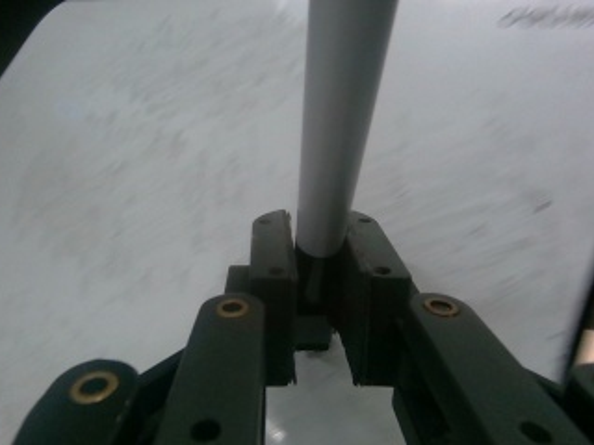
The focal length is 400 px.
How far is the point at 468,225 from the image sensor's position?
0.11 meters

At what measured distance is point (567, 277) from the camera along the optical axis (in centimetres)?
9.8

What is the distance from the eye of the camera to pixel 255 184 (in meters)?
0.15

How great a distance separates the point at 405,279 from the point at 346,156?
1.00 inches

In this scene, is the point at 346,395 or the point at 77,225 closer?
the point at 346,395

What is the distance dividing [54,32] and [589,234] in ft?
1.17

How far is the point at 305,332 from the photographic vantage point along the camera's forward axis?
94 millimetres

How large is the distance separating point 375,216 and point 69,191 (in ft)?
0.53

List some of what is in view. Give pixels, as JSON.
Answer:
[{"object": "small dark logo", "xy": [557, 15]}]

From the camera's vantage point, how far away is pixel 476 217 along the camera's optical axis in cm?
11.3

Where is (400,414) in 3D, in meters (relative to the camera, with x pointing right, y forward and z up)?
(0.019, 0.077, -0.036)

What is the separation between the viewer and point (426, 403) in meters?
0.07

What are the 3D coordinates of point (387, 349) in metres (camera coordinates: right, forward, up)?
(0.017, 0.077, -0.024)

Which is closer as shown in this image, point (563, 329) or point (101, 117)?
point (563, 329)

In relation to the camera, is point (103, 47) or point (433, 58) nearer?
point (433, 58)

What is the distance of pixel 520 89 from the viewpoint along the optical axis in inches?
4.81

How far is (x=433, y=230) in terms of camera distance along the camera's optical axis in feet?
0.38

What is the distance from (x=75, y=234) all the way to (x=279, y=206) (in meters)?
0.11
